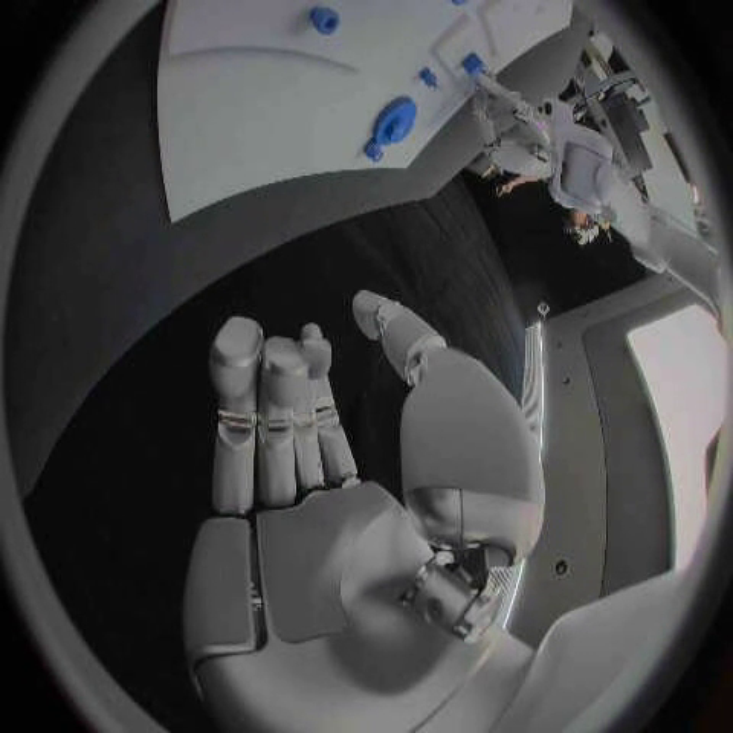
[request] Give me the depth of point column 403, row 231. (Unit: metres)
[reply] roughly 1.028 metres
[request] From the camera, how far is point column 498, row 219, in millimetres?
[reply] roughly 2390 millimetres
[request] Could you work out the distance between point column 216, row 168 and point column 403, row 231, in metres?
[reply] roughly 1.092 metres
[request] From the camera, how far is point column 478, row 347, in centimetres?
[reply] roughly 138.0 centimetres
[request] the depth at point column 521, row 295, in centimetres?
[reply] roughly 268.9 centimetres
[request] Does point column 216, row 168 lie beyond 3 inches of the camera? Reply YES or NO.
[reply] YES
